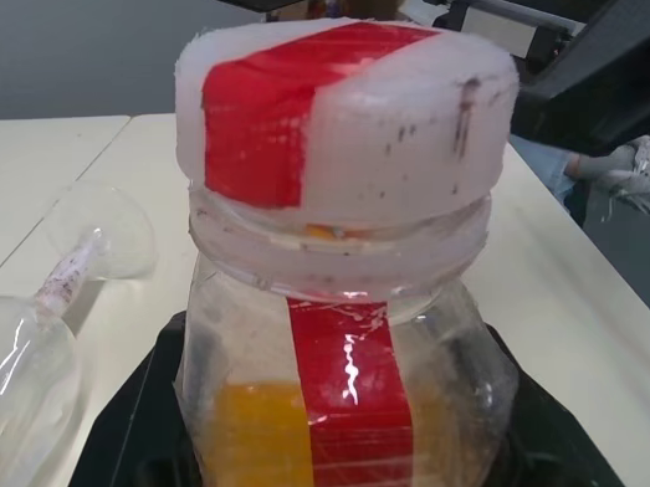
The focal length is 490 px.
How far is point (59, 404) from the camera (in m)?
0.231
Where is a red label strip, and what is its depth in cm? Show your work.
Pixel: (352, 388)
Edges: (311, 437), (412, 425)
Span in pixels = √((412 - 311)² + (437 - 425)²) = 102 px
Actual span ≈ 1.2 cm
Distance from the camera = focal length × actual span / span in pixels = 490 × 1.2 / 102 = 5.8 cm
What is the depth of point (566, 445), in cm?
6.0
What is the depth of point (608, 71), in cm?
6.5
